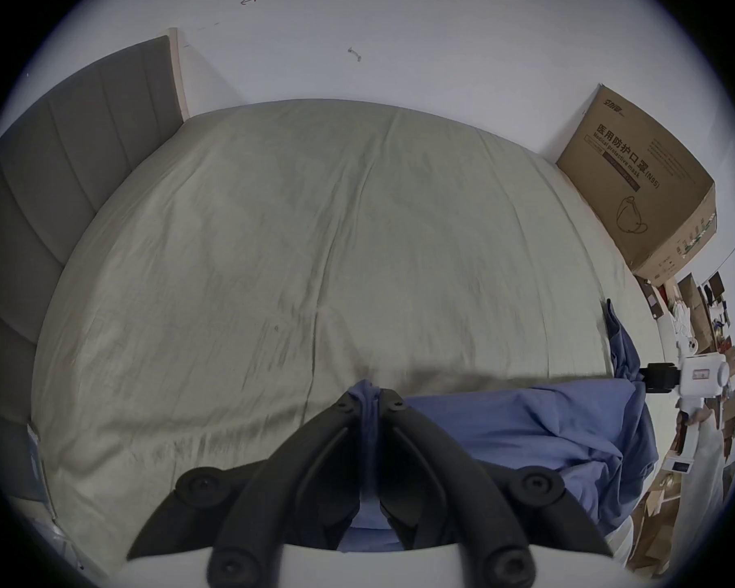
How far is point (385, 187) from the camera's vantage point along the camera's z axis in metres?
0.314

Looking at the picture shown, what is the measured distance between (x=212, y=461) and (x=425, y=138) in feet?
2.133

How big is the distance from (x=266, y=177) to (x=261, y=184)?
0.018m

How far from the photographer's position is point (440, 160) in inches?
15.64

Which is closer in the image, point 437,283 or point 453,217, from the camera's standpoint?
point 437,283

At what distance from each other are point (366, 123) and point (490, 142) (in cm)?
40.4

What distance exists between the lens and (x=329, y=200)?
0.928 feet

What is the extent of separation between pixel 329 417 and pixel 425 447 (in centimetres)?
4.0

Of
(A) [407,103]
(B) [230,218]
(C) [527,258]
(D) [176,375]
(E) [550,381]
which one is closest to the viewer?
(D) [176,375]

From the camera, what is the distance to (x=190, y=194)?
0.267 m

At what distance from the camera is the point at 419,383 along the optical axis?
0.185m

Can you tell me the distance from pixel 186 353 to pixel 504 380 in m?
0.304

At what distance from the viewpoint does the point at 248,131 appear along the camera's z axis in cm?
38.7

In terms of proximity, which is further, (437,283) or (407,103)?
(407,103)

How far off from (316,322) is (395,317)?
7.2cm

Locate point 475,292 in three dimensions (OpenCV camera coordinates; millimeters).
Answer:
(122, -2, 242)

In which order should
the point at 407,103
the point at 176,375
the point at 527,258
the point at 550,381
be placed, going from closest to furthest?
the point at 176,375
the point at 550,381
the point at 527,258
the point at 407,103

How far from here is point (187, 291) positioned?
194mm

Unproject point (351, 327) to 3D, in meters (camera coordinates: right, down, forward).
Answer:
(-0.015, 0.029, 0.202)

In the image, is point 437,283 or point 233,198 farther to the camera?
point 233,198

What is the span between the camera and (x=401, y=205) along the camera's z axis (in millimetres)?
297

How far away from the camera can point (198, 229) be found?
235 millimetres

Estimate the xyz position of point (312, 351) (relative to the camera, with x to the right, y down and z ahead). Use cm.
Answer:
(-4.6, 4.8, 18.6)
